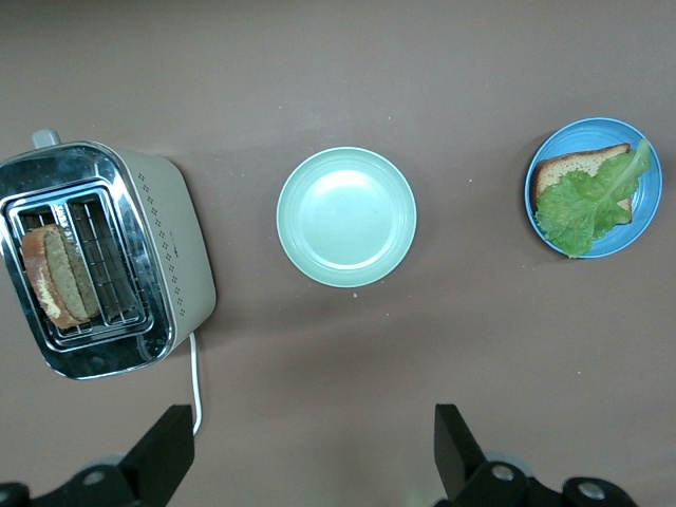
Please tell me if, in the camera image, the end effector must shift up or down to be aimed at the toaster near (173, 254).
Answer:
up
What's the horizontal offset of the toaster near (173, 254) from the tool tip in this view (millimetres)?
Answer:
left by 187 mm
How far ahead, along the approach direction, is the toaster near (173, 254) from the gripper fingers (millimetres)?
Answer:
approx. 319 mm
